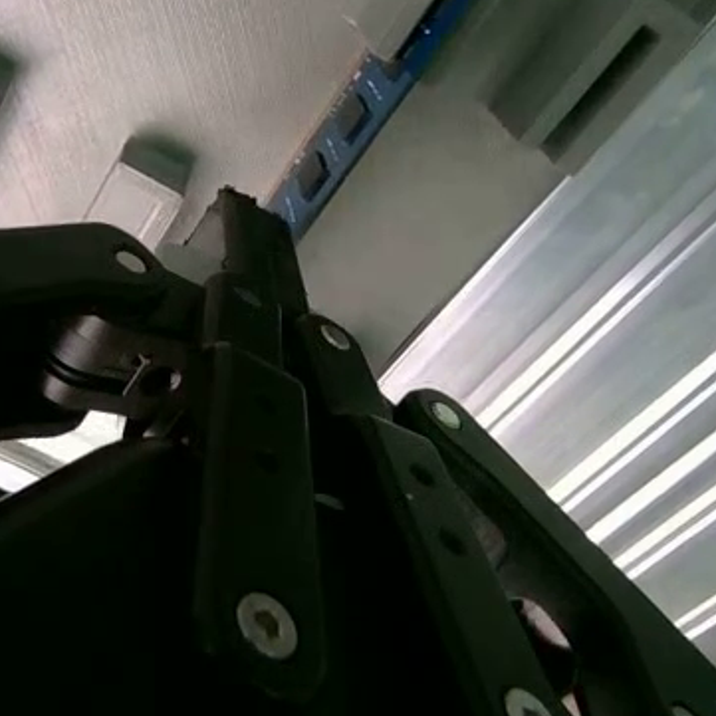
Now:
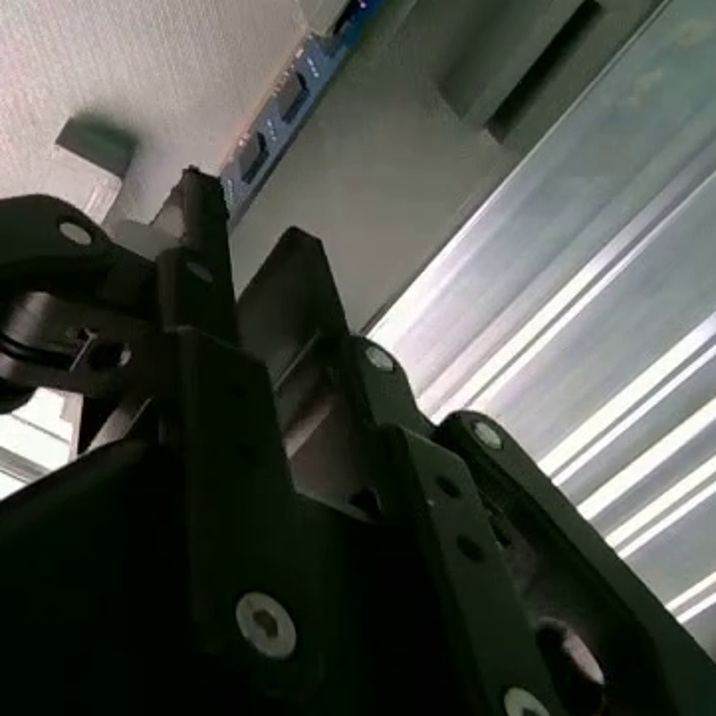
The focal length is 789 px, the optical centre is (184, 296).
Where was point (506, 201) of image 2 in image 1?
[548, 217]
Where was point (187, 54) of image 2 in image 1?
[246, 75]
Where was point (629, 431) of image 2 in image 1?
[663, 438]
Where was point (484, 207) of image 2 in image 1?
[527, 223]
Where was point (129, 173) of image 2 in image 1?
[187, 189]
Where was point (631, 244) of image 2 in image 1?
[667, 260]
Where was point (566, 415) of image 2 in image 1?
[601, 423]
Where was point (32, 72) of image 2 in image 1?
[95, 92]
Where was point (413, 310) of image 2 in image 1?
[451, 325]
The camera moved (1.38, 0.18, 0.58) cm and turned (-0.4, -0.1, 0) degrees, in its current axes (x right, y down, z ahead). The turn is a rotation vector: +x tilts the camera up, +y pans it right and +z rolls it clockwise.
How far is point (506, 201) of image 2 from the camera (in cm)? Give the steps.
In image 1: (548, 217)
Lens distortion: small
Corrected for the turn = (548, 217) rotated by (0.4, 0.1, 0) degrees = (550, 211)
Shift in x = 550 - 506 = 44 px
Pixels from centre = 550 - 184 = 366 px
Depth = (focal length * move right - pixels from centre * move ahead) / shift = (789 * 1.38 - 366 * 0.58) / 44 = (1088.82 - 212.28) / 44 = 876.54 / 44 = 19.9 cm
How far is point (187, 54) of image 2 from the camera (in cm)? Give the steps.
In image 1: (246, 75)
Lens distortion: small
Corrected for the turn = (246, 75) rotated by (0.4, 0.1, 0) degrees = (248, 69)
Shift in x = 248 - 187 = 61 px
Pixels from centre = 248 - 184 = 64 px
Depth = (focal length * move right - pixels from centre * move ahead) / shift = (789 * 1.38 - 64 * 0.58) / 61 = (1088.82 - 37.12) / 61 = 1051.7 / 61 = 17.2 cm
